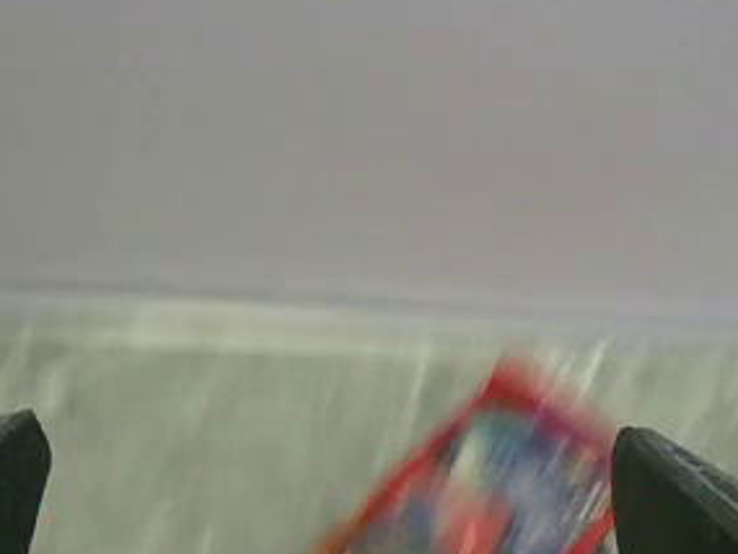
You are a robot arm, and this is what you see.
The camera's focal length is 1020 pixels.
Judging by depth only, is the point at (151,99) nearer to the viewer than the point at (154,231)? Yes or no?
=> yes
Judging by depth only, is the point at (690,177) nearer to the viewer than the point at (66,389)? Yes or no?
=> yes
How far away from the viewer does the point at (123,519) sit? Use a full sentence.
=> From the lens, the point at (123,519) is about 536 mm away.
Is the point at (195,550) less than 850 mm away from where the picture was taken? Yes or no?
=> yes
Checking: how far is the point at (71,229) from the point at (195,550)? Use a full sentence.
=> Taking depth into account, the point at (71,229) and the point at (195,550) are 181 mm apart.
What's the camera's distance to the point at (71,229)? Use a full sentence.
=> The image puts the point at (71,229) at a depth of 532 mm.
